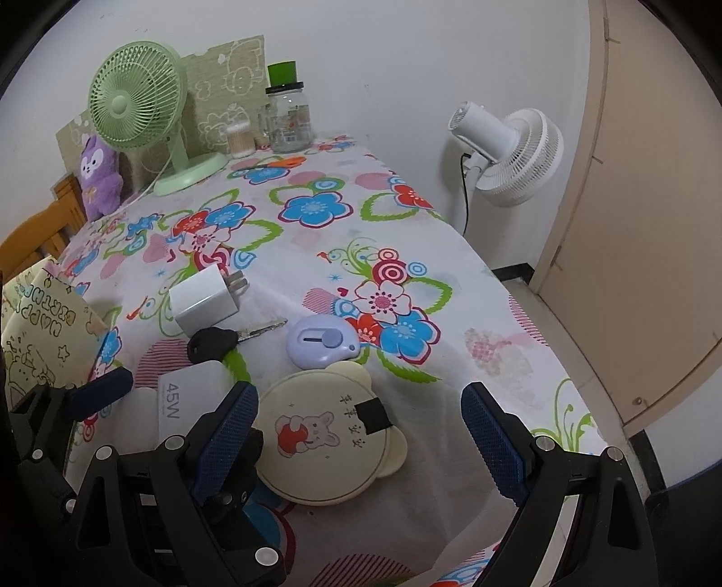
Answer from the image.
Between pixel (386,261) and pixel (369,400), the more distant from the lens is pixel (386,261).
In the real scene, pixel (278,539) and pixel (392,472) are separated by 6.6 cm, point to point.
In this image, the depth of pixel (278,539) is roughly 9.4 cm.
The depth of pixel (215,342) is 17.0 cm.
